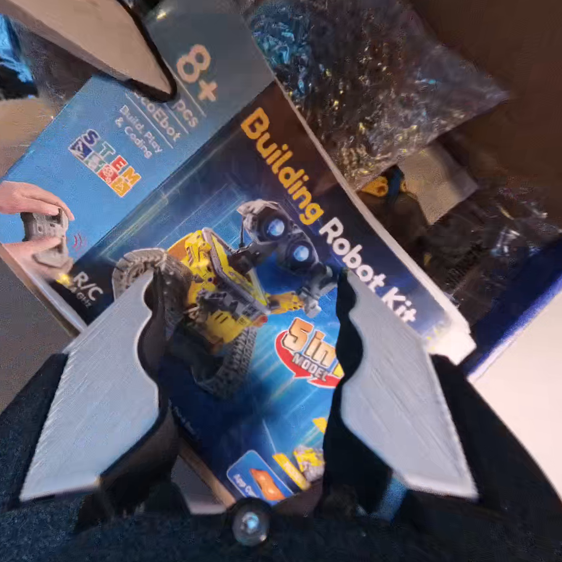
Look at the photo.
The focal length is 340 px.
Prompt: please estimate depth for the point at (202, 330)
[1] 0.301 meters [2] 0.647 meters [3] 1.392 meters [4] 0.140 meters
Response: [4] 0.140 meters

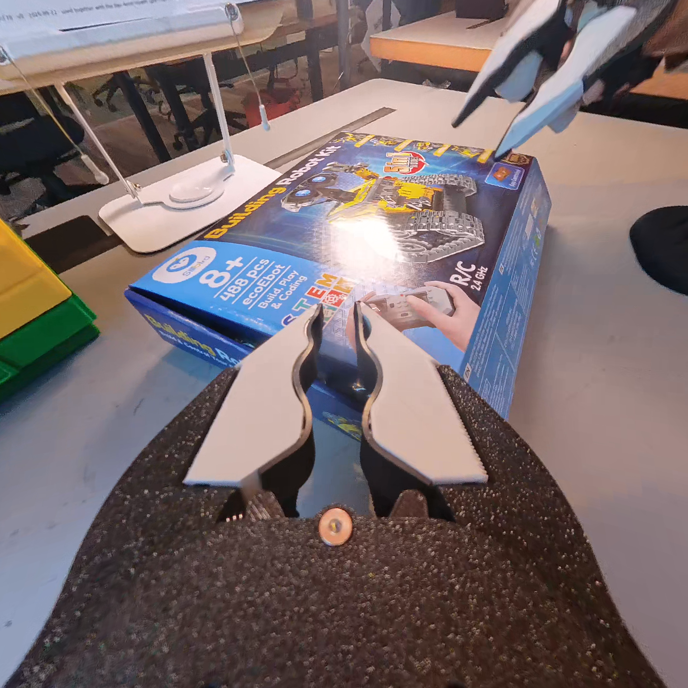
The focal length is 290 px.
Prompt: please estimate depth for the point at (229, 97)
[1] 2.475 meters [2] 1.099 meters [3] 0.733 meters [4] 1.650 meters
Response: [1] 2.475 meters

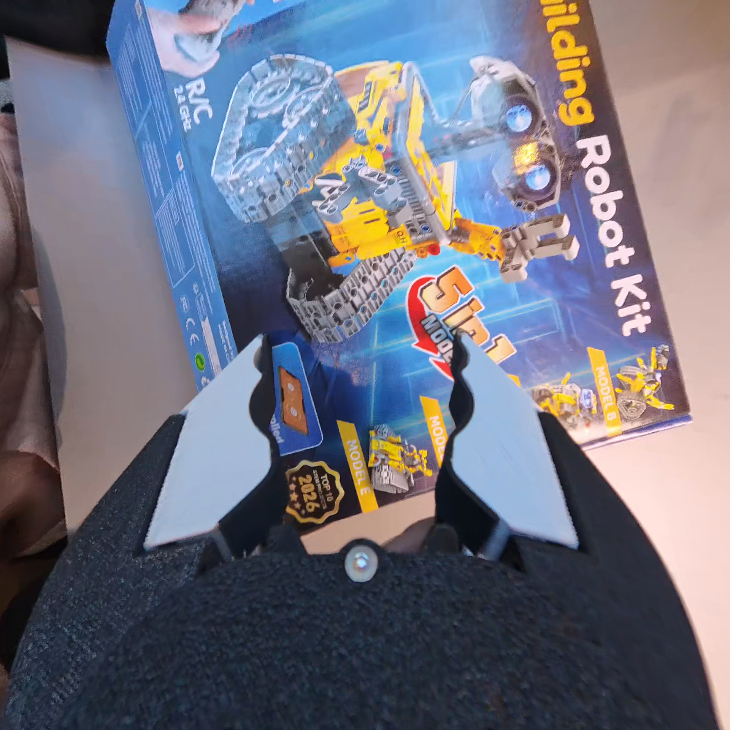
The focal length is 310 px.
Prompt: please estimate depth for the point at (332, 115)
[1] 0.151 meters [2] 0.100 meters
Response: [1] 0.151 meters

